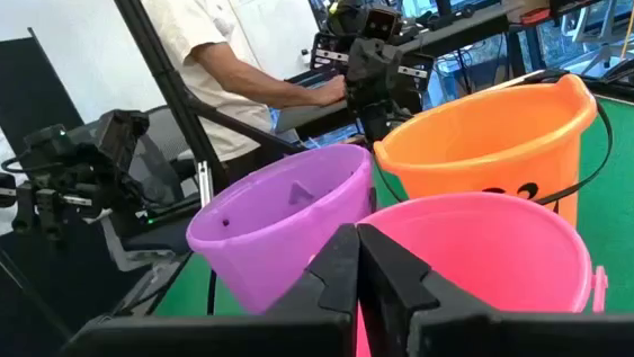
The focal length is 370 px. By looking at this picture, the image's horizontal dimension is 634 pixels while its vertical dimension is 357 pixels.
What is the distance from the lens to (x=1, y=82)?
6.581ft

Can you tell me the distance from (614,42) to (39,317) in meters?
4.527

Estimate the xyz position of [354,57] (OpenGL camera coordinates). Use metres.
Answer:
(0.054, 0.173, -0.522)

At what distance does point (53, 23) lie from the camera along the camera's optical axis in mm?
2891

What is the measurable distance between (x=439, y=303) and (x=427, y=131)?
0.332 metres

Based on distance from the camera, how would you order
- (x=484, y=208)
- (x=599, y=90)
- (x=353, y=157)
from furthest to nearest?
(x=599, y=90), (x=353, y=157), (x=484, y=208)

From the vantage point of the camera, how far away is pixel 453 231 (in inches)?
9.80

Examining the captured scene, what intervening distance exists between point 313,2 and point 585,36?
232.3 cm

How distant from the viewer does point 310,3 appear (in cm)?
319.8

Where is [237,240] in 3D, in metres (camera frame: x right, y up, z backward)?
(-0.056, -0.044, -0.260)

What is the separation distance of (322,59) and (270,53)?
2.973m

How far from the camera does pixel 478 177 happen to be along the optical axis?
9.44 inches

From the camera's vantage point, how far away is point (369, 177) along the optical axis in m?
0.306

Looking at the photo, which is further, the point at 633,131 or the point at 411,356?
the point at 633,131

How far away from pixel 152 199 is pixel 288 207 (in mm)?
620

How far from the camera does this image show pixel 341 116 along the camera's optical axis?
3.568 feet

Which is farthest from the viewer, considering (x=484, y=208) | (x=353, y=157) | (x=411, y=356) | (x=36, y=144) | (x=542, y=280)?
(x=36, y=144)

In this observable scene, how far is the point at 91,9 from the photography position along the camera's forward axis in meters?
2.979

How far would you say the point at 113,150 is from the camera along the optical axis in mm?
812

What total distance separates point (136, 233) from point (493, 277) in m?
0.835

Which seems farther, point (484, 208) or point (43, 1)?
point (43, 1)

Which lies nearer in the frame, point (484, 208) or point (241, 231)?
point (484, 208)

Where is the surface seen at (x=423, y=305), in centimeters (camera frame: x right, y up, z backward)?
(1.8, -2.1, -6.0)
